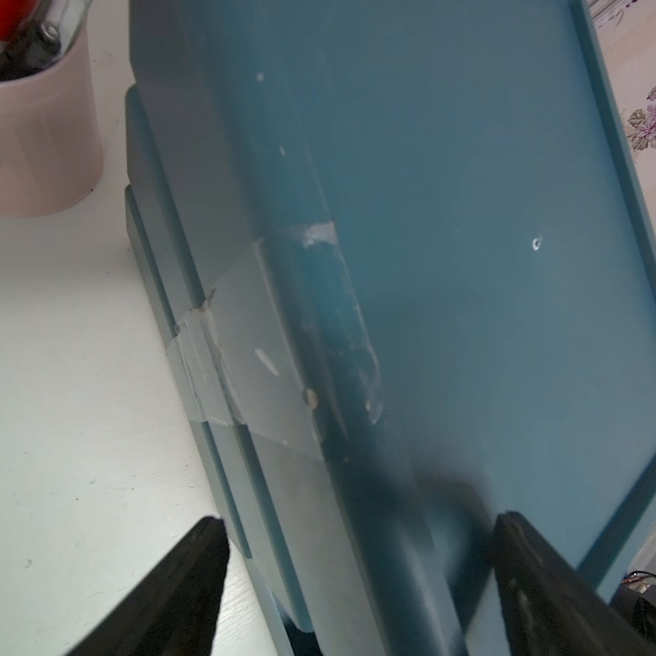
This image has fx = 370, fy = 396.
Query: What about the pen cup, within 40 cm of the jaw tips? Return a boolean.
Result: true
